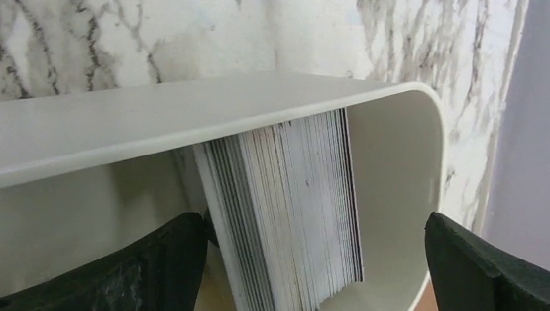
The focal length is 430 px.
At what distance from the camera does the spot at pixel 142,289 appear?
a. 0.202 meters
b. 0.102 meters
c. 0.285 meters
d. 0.144 meters
Answer: b
Compared to the spot at pixel 223,181, how much farther from the lens is the spot at pixel 366,116?
a. 0.072 meters
b. 0.041 meters
Answer: b
What distance separates the spot at pixel 132,304 from the camera?
a. 0.138 meters
b. 0.193 meters
c. 0.098 meters
Answer: c
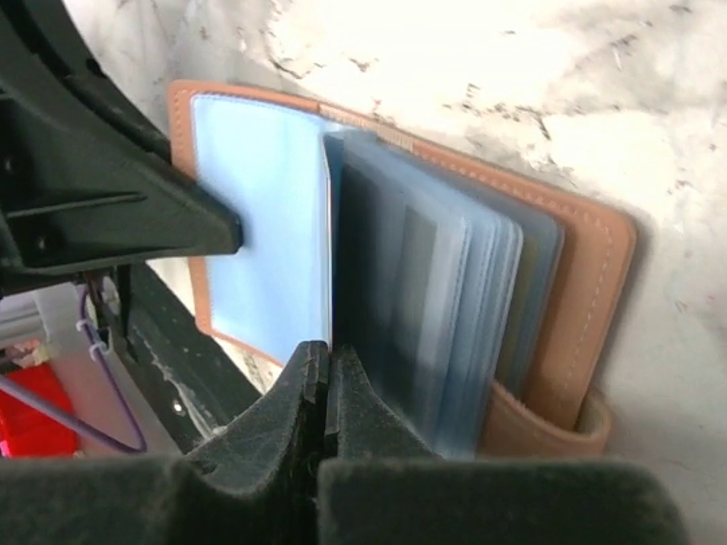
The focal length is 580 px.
At what distance from the camera does the spot at pixel 124,18 appear?
a. 0.286 meters
b. 0.523 meters
Answer: a
Compared to the spot at pixel 681,344, how much farther from the lens is the spot at pixel 319,148?
a. 0.055 meters
b. 0.030 meters
Answer: a
What distance separates the spot at pixel 499,402 from the camera?
a. 0.216 meters
b. 0.126 meters
Answer: b
